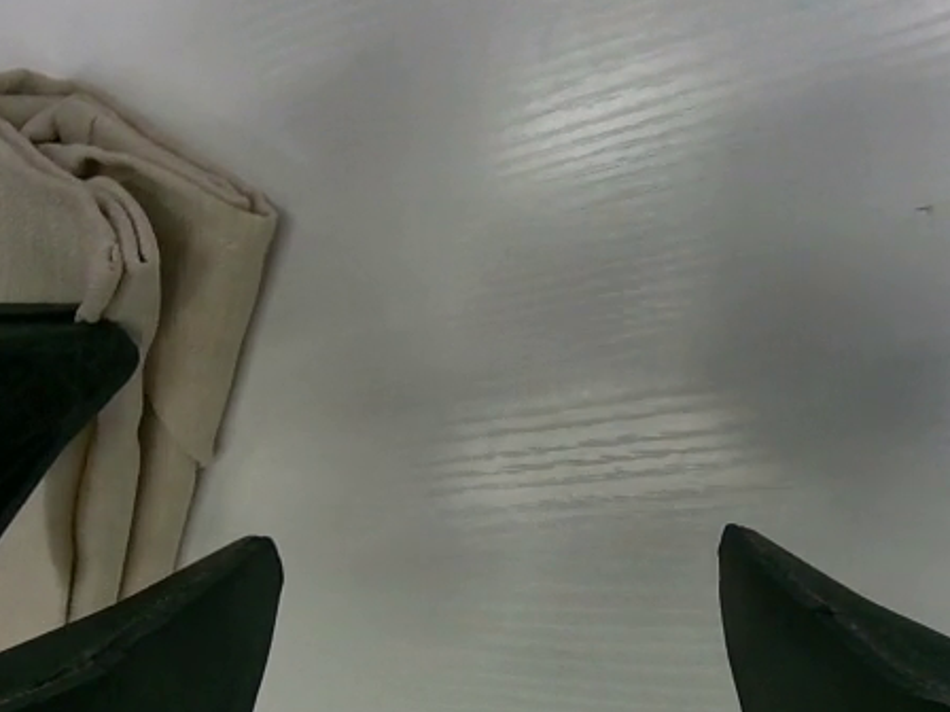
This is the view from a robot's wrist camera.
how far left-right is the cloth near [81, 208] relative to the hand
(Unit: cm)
Just about 9.5 centimeters to the left.
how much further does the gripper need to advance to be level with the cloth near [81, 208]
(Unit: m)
0.082 meters from the fingertips.
